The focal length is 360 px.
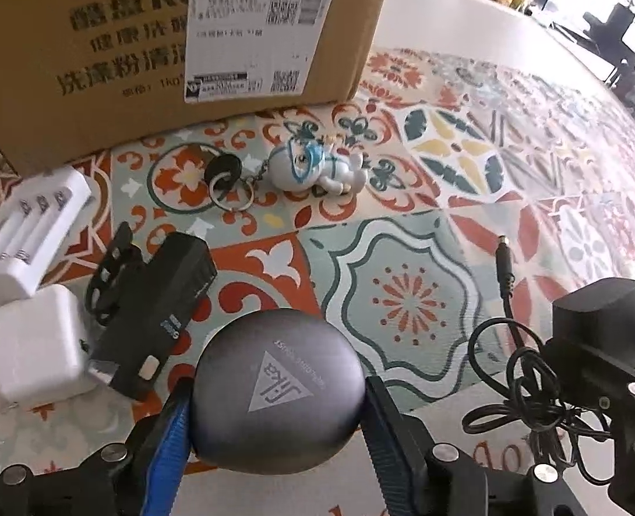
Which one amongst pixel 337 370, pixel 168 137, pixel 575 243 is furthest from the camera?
pixel 575 243

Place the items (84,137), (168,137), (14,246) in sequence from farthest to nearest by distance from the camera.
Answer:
(168,137), (84,137), (14,246)

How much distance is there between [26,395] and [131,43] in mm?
167

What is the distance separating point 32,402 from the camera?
103mm

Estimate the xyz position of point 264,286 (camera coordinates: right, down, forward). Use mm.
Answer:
(-25, 13, 166)

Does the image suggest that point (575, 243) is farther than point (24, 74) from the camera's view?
Yes

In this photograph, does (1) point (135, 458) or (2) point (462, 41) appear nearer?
(1) point (135, 458)

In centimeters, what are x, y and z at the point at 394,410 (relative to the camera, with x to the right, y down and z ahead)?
(2.2, 4.2, 9.2)

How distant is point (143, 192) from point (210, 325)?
87 mm

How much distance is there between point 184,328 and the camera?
0.144m

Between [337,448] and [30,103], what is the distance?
0.695ft

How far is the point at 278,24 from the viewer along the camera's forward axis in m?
0.163

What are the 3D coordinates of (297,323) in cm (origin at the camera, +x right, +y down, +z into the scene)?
(-0.6, 2.0, 10.8)

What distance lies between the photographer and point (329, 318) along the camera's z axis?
16.4 centimetres

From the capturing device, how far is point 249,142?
0.208m

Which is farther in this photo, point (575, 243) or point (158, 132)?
point (575, 243)

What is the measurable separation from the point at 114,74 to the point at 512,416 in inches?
9.17

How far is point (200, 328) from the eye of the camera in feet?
0.494

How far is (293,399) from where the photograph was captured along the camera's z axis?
0.096 m

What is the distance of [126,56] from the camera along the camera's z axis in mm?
140

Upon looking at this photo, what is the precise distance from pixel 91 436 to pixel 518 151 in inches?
13.79

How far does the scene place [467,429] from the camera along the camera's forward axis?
0.112 m

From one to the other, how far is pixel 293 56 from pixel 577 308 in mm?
192
